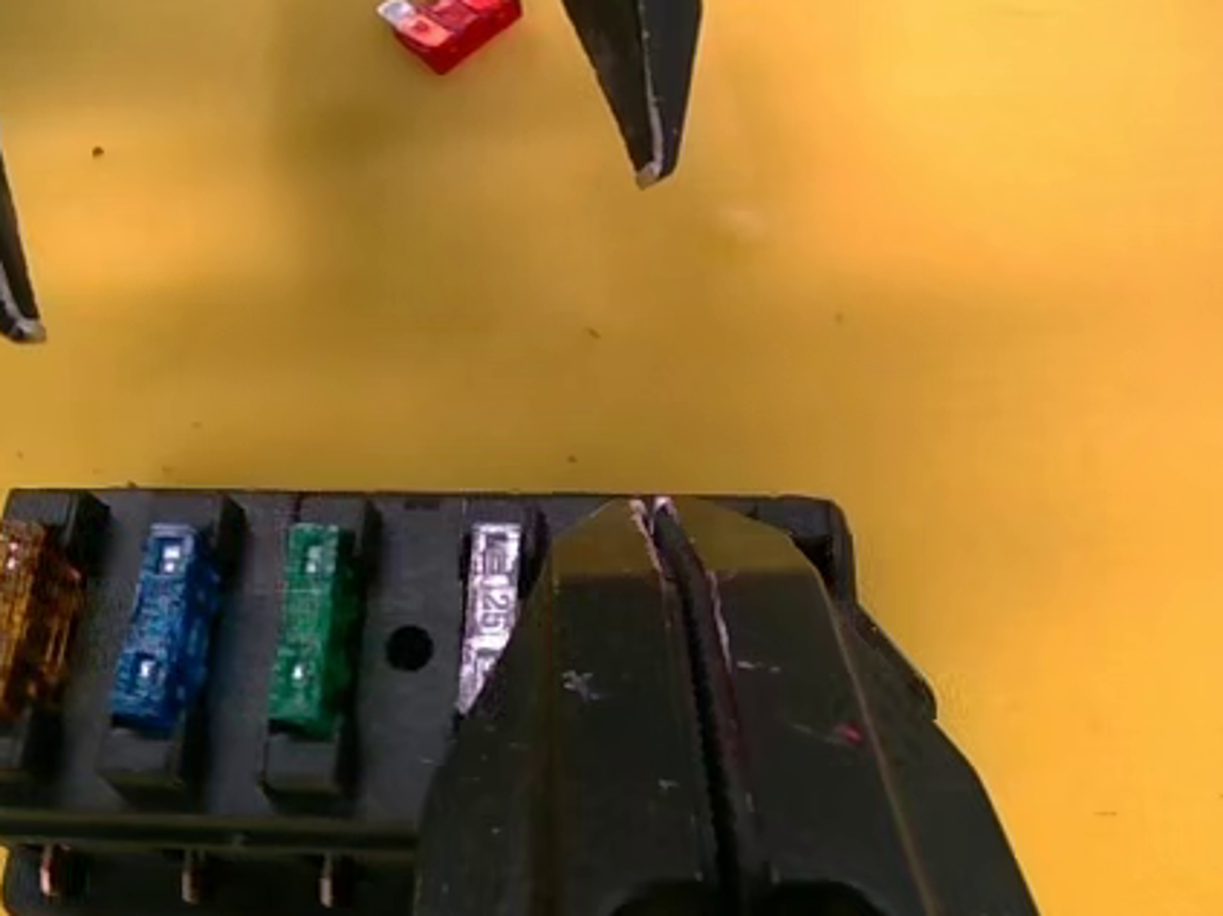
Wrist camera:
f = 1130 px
The red fuse located at x=472, y=10, as compared with the blue fuse located at x=163, y=660, is found further to the right in the image.
In terms of distance from the viewer, the red fuse located at x=472, y=10 is, compared with the blue fuse located at x=163, y=660, farther.
Considering only the image's vertical axis, the way the red fuse located at x=472, y=10 lies from the blue fuse located at x=163, y=660 is up.
